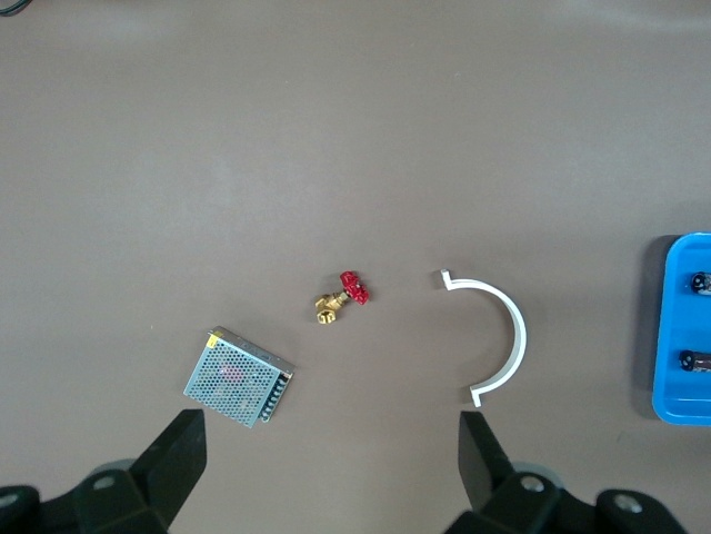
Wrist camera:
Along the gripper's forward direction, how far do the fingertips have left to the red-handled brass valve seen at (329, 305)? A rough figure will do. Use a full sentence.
The gripper's remaining advance to be level with the red-handled brass valve seen at (329, 305) is 17 inches.

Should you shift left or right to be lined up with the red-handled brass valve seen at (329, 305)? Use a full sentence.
Measured against the claw, the red-handled brass valve seen at (329, 305) lies left.

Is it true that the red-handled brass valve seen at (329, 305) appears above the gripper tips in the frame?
Yes.

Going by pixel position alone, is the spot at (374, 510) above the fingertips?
No.

